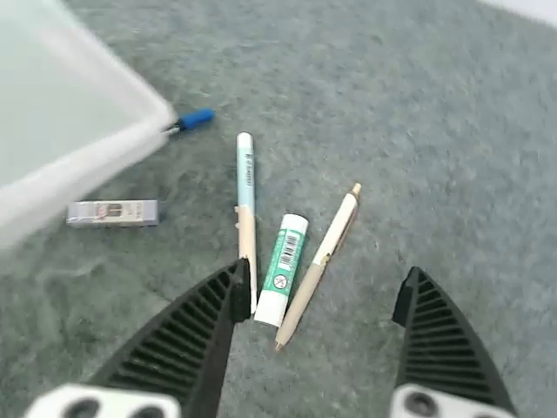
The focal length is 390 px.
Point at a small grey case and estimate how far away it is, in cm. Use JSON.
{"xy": [114, 212], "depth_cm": 28.7}
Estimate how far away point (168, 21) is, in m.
0.364
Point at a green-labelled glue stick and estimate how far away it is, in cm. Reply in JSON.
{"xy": [283, 269], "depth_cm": 29.3}
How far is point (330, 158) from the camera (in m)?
0.333
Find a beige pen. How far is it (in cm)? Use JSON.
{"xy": [330, 248], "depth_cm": 30.3}
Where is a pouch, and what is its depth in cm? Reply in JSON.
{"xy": [61, 131], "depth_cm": 31.4}
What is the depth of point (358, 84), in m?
0.367
